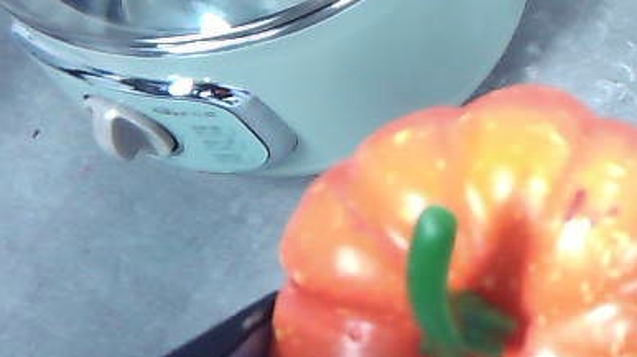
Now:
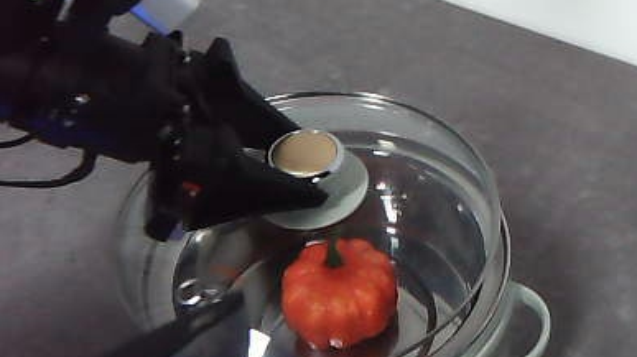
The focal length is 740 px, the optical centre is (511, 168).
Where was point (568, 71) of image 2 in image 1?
out of view
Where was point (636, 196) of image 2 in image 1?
out of view
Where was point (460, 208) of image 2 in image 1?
out of view
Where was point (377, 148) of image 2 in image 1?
out of view
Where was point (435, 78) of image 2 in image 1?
out of view
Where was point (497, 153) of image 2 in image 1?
out of view
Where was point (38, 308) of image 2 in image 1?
out of view
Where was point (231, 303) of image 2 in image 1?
on the gripper
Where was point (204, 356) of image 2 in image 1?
on the gripper
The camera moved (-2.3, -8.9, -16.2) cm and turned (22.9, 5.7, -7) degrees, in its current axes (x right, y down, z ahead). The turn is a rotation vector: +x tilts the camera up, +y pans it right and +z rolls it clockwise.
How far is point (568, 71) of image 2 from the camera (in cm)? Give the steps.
Same point in image 1: out of view, so can't triangulate
Estimated depth: about 88.0 cm
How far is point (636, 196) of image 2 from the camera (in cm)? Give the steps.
Same point in image 1: out of view, so can't triangulate
Estimated depth: about 73.8 cm
